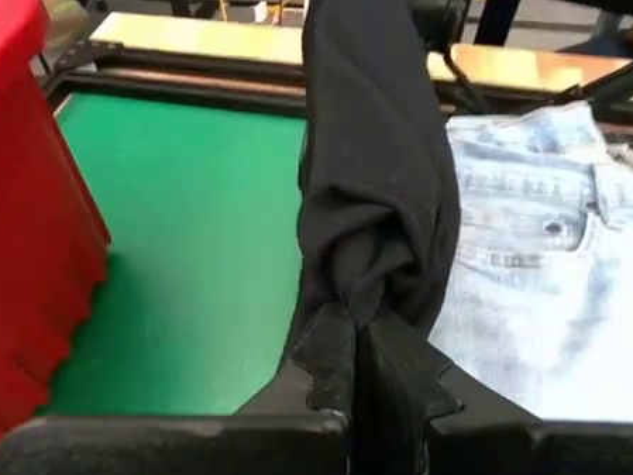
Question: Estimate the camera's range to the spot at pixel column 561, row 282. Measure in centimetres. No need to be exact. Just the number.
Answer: 28

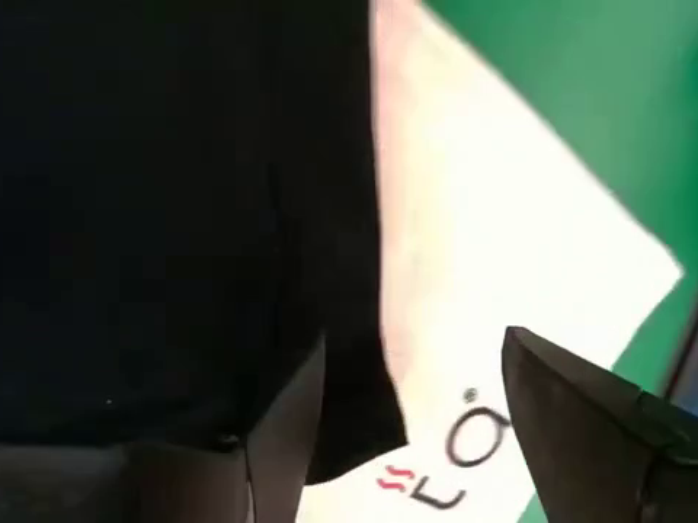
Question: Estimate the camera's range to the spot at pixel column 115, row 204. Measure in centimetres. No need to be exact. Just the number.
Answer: 9

